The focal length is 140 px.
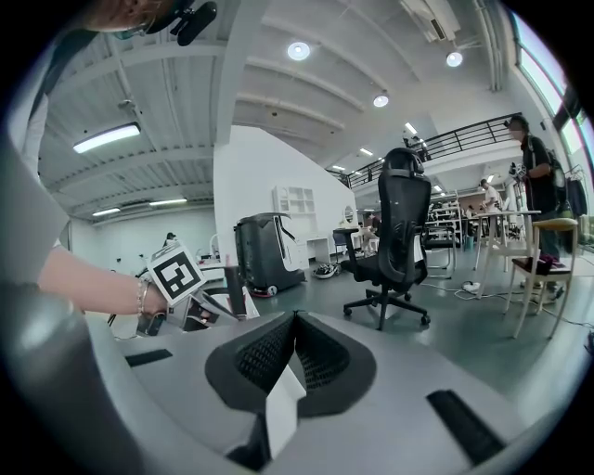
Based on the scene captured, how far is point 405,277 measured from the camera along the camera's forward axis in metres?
0.672

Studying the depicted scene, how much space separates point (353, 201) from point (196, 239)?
5.647 m

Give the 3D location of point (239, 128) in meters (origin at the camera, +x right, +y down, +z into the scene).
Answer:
(-1.372, -2.676, 2.664)

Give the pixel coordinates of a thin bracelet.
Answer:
(141, 295)

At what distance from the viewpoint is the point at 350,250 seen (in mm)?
935

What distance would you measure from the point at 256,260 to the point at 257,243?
0.215 metres

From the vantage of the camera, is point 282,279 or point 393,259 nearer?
point 393,259

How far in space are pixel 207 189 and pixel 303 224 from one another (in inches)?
115.81

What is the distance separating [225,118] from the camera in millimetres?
1328

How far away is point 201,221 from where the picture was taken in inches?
170.37

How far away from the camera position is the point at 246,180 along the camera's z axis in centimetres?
272.0

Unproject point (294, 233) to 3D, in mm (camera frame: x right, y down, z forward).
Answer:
(-44, -110, 2121)

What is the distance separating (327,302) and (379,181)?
1226mm

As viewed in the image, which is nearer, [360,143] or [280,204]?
[280,204]

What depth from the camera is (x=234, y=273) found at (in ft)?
1.141

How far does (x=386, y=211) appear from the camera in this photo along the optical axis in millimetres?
661

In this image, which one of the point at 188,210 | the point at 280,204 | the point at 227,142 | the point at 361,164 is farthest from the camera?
the point at 361,164

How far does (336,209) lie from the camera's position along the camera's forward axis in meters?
4.078
